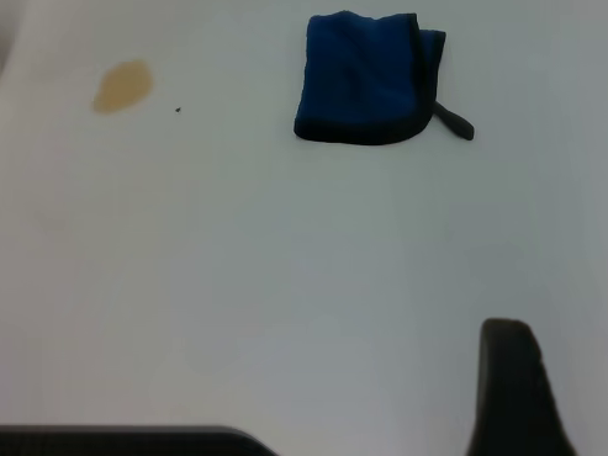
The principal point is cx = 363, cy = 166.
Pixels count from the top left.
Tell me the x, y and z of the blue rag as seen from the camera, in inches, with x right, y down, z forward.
(0.3, -2.9, 23.3)

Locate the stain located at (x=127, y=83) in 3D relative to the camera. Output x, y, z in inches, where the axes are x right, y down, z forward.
(-7.6, -2.7, 24.2)

